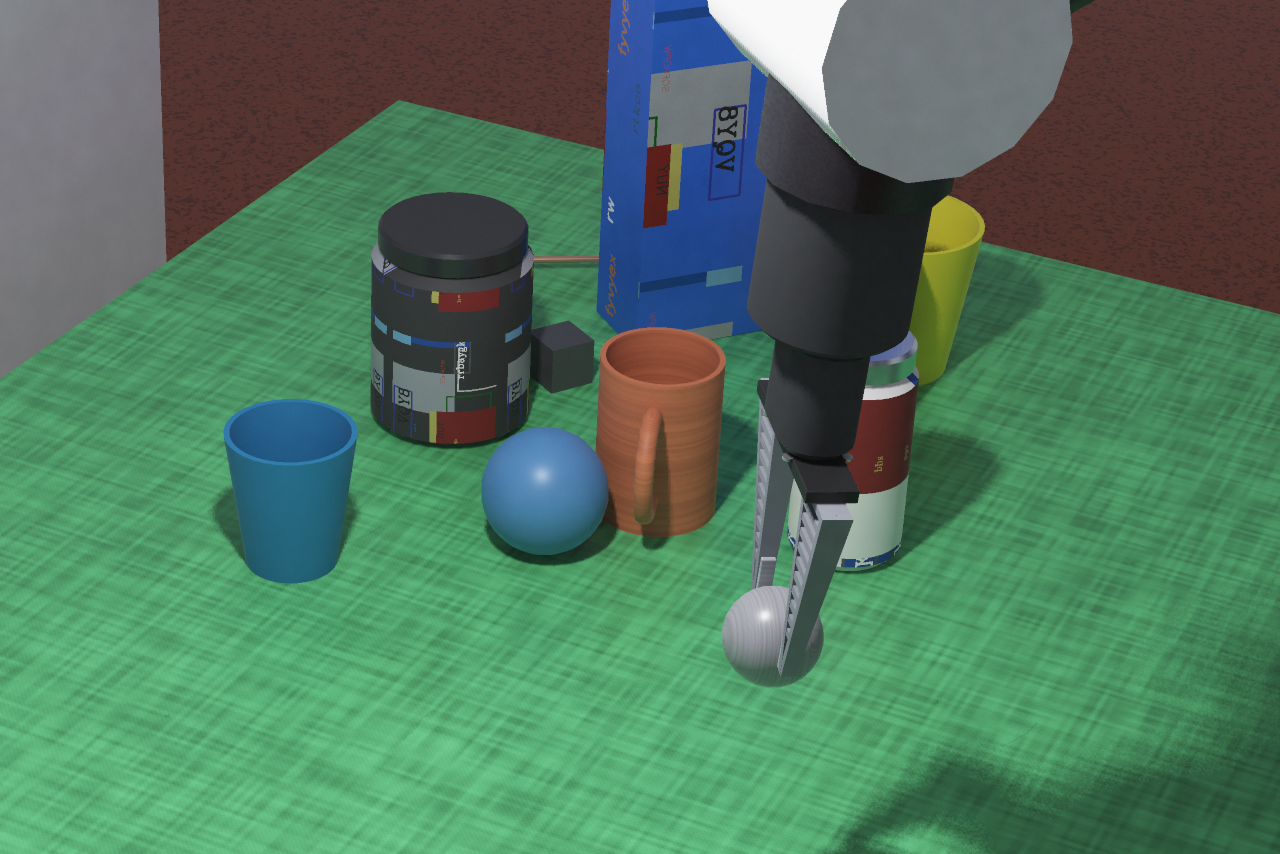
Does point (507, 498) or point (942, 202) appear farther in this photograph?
point (942, 202)

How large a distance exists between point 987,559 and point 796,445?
431 mm

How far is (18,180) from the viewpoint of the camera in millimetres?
2056

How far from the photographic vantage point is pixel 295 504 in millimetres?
1523

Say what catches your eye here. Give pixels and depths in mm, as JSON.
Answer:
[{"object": "ball", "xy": [763, 637], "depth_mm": 1253}]

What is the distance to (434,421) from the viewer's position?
5.471ft

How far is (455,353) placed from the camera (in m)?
1.65

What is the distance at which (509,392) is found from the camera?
65.98 inches

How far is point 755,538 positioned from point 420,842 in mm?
222

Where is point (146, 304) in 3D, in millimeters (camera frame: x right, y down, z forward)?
(-295, -73, 1812)

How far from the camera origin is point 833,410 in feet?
3.90

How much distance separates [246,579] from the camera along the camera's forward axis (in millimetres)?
1556

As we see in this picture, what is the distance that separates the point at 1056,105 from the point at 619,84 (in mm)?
2790

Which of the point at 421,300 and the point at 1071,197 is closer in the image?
the point at 421,300

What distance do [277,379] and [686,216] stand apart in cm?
25.4

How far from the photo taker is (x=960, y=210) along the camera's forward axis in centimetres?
177.3

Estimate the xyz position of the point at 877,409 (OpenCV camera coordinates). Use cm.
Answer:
(12.0, -0.9, 153.7)

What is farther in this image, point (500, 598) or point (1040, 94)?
point (500, 598)
